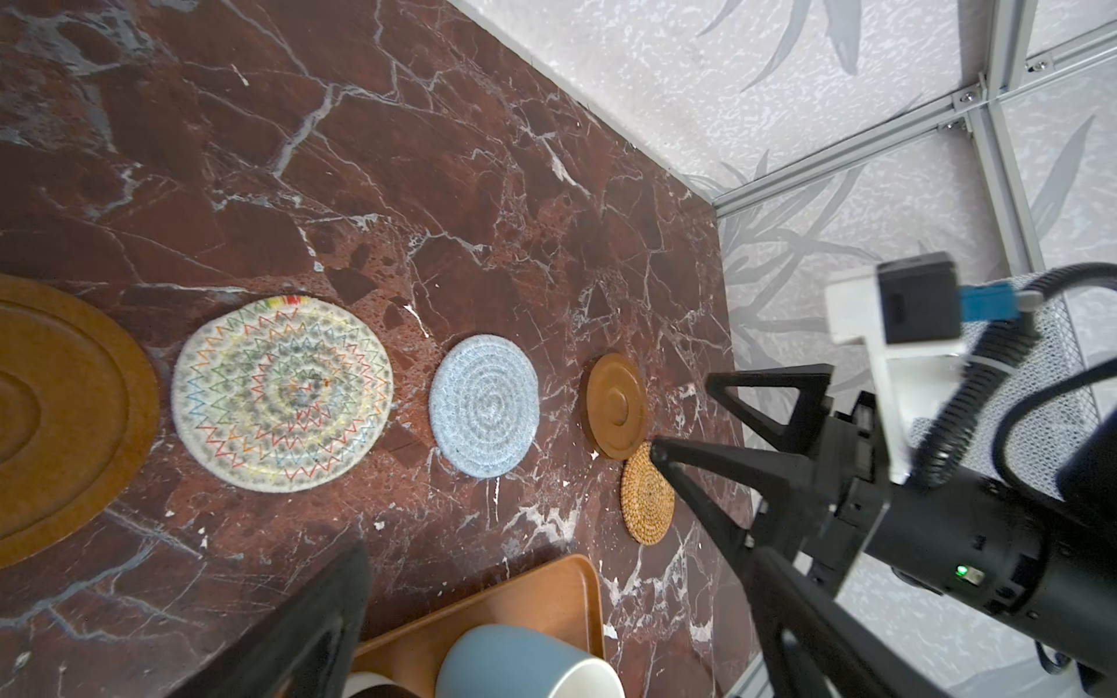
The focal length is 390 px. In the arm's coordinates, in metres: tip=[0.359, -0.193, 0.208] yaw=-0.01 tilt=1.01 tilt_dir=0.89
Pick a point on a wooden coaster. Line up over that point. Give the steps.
Wooden coaster: pixel (646, 490)
Where the gripper would land: (312, 509)
Gap right in the image ≈ 0.337 m
Gap up in the image ≈ -0.006 m, ignoring height (the point only appears above the landing spot because of the viewpoint)
Image right, in the arm's axes = (cos(yaw), sin(yaw)) = (cos(-0.01), sin(-0.01)) = (1.000, -0.010)
Image up, in the arm's axes = (-sin(yaw), cos(yaw)) = (0.010, 1.000)
Move = gap right × image right + gap up × image up = 0.337 × (1.000, -0.010) + (-0.006) × (0.010, 1.000) = (0.337, -0.009) m
Goal = tip + move = (0.359, -0.193) + (0.337, -0.009) = (0.696, -0.202) m
Length of the move = √(0.337² + (-0.009)²) = 0.337 m
Already lined up (within 0.02 m)? 0.337 ≥ 0.02, so no
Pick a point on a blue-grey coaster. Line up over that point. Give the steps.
Blue-grey coaster: pixel (486, 384)
Where the gripper would land: (312, 509)
Gap right in the image ≈ 0.110 m
Gap up in the image ≈ 0.081 m
Image right, in the arm's axes = (cos(yaw), sin(yaw)) = (cos(-0.01), sin(-0.01)) = (1.000, -0.010)
Image up, in the arm's axes = (-sin(yaw), cos(yaw)) = (0.010, 1.000)
Move = gap right × image right + gap up × image up = 0.110 × (1.000, -0.010) + 0.081 × (0.010, 1.000) = (0.111, 0.080) m
Goal = tip + move = (0.359, -0.193) + (0.111, 0.080) = (0.470, -0.113) m
Length of the move = √(0.111² + 0.080²) = 0.137 m
Already lined up (within 0.02 m)? 0.137 ≥ 0.02, so no
